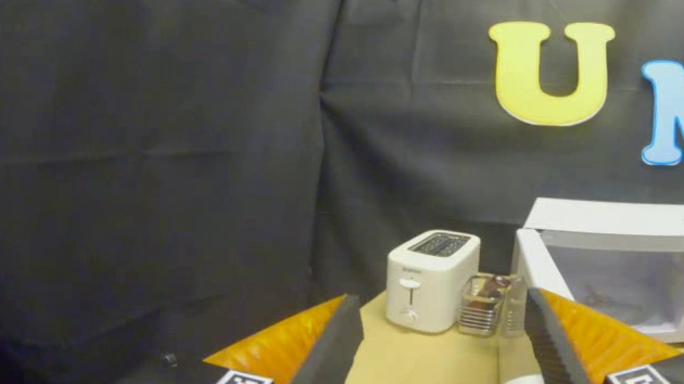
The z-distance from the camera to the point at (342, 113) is 1021 mm.
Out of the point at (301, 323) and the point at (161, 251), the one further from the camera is the point at (161, 251).
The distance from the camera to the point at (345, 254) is 1123 mm.
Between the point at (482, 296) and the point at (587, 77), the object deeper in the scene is the point at (587, 77).
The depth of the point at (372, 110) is 978 mm.
